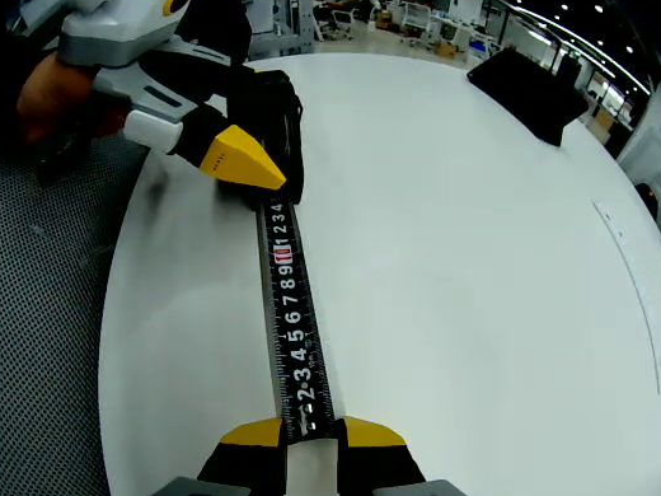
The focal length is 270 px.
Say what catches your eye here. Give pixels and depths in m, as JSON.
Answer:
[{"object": "black measuring blade", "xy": [291, 331], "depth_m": 0.123}]

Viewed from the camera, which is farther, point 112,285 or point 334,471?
point 112,285

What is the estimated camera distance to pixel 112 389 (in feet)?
0.35

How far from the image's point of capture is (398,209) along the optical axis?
0.613 ft

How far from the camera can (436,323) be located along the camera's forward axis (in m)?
0.14

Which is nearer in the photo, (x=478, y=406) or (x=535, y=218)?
(x=478, y=406)

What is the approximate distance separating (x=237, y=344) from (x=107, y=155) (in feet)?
0.86

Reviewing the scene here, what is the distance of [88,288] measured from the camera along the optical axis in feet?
0.49

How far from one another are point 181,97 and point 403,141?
18.8 centimetres

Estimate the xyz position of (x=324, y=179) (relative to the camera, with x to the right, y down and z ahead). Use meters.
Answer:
(-0.004, -0.052, 0.200)

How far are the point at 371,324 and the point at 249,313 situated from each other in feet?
0.22

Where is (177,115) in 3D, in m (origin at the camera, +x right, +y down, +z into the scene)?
(-0.080, -0.076, 0.117)

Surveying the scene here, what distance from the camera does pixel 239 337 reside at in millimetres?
134

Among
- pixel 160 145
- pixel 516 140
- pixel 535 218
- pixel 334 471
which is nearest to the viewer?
pixel 334 471

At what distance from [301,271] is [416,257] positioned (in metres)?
0.07

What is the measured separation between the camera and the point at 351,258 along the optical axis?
0.16 metres

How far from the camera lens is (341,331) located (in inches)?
5.48

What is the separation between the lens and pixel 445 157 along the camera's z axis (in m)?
0.23
